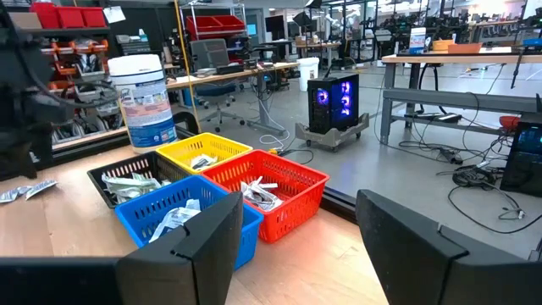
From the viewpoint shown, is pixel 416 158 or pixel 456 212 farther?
pixel 416 158

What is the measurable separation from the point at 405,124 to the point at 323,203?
10.713 ft

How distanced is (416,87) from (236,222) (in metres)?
2.913

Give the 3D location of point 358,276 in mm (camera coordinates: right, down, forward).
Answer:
(88, 123, 274)

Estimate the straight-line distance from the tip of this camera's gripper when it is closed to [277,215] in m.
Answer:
0.209

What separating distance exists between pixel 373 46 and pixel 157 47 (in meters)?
4.520

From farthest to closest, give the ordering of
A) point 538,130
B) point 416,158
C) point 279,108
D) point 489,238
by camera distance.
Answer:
point 279,108, point 416,158, point 538,130, point 489,238

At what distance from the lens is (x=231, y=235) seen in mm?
85

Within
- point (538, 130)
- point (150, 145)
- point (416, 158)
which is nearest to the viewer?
point (150, 145)

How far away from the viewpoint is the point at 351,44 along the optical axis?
17.554ft

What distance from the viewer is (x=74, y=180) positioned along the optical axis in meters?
0.550

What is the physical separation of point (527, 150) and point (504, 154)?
2.315 feet

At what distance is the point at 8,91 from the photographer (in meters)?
0.373

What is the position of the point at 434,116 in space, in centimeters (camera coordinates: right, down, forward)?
(157.6, -36.9, 261.9)

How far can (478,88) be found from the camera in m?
3.502

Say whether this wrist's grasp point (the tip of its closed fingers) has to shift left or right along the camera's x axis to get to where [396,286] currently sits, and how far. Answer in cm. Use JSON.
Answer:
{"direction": "right", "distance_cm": 2.5}

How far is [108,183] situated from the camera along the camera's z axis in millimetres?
427

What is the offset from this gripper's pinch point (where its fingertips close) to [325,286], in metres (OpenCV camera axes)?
(0.042, 0.111, 0.157)

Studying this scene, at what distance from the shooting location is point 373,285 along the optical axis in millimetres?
261

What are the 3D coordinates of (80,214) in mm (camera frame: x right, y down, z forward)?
(-303, 95, 428)

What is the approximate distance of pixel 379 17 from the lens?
15.196 ft

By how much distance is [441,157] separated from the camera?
94.66 inches

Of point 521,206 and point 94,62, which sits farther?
point 94,62

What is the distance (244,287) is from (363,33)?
5.417 meters

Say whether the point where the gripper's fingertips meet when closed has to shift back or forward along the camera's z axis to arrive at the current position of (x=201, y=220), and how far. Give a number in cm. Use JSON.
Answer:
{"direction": "back", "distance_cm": 3.3}

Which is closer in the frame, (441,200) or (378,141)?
(441,200)

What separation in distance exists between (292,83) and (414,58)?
3.983 m
